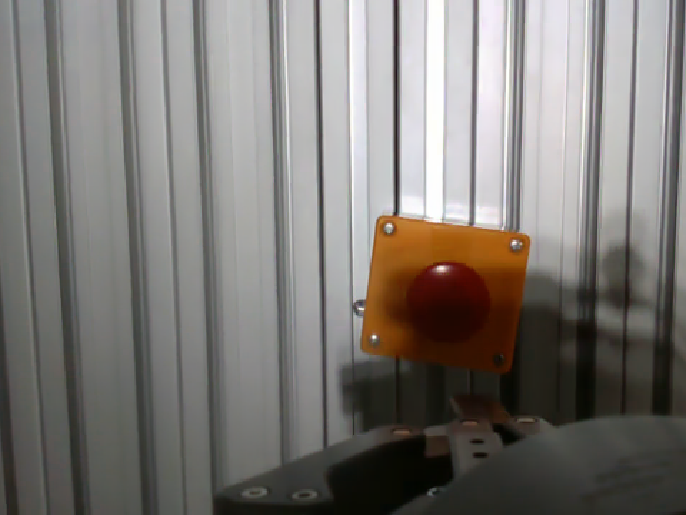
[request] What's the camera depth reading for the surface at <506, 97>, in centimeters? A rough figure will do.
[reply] 37
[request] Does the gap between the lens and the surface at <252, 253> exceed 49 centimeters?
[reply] nope
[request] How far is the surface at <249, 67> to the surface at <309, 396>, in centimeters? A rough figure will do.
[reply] 20
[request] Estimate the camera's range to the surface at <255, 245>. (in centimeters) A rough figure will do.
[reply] 39
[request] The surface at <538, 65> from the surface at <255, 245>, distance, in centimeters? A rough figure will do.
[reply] 20
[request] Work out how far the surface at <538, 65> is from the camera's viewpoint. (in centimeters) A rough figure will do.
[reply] 37
